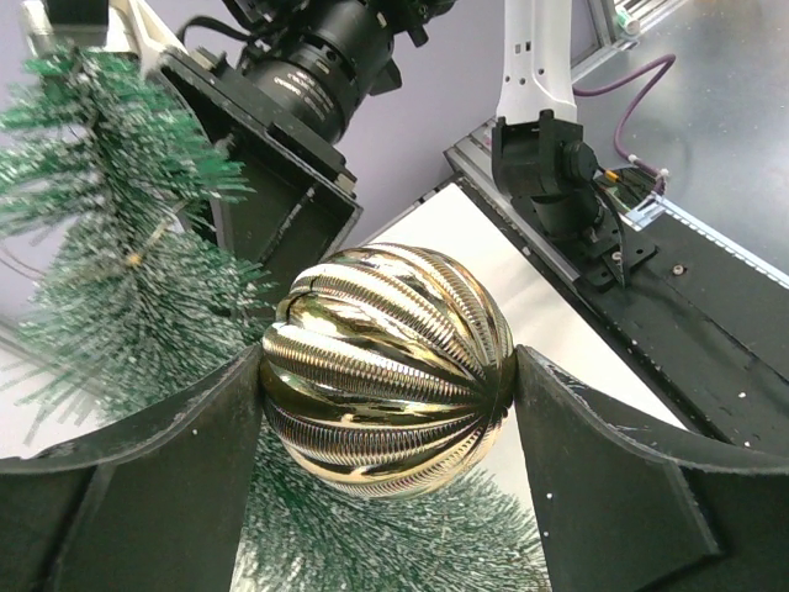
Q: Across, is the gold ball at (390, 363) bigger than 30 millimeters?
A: yes
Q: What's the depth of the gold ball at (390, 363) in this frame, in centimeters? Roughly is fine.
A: The depth is 12 centimeters.
